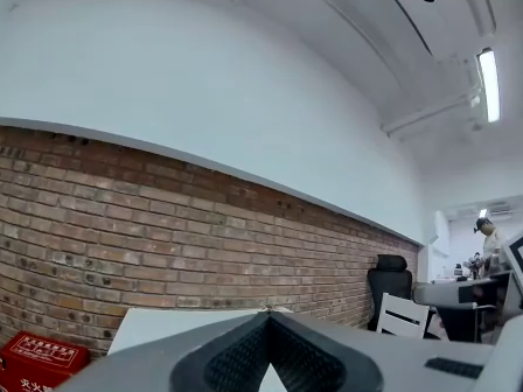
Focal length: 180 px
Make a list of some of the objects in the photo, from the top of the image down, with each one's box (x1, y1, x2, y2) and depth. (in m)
- black office chair: [368, 254, 412, 331]; 1.430 m
- white chair: [377, 293, 430, 338]; 0.887 m

